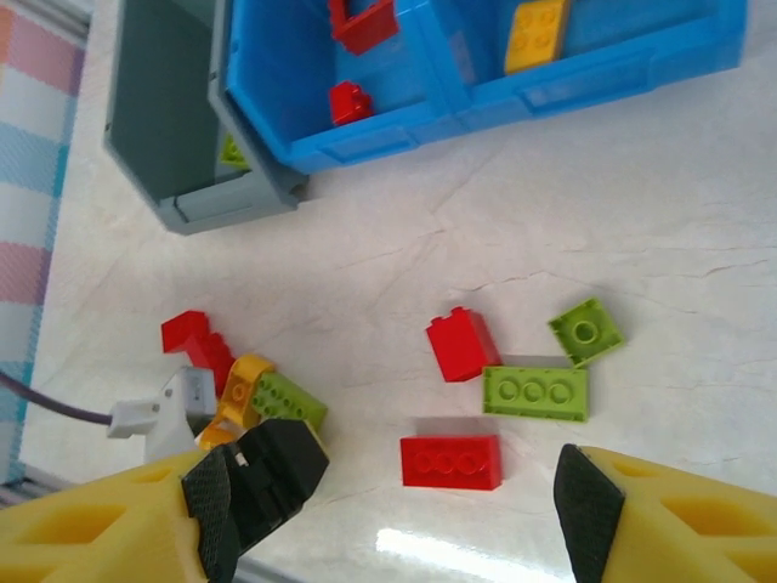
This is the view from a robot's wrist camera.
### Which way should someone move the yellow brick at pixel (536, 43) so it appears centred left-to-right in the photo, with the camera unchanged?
Left

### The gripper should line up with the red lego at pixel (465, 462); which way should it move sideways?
Right

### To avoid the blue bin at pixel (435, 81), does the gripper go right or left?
Left

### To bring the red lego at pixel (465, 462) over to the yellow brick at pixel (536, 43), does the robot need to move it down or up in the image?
Up

